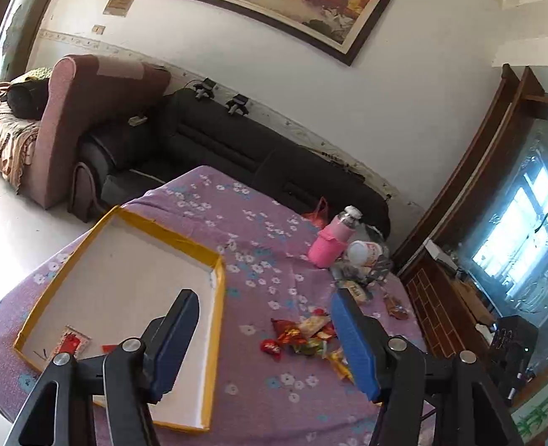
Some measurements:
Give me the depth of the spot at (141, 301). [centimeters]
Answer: 33.1 cm
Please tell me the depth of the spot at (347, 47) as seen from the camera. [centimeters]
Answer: 150.0 cm
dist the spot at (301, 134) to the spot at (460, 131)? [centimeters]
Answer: 136.1 cm
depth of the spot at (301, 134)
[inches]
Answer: 71.7 in
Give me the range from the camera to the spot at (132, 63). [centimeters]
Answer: 117.2 cm
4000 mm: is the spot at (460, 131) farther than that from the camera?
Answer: no
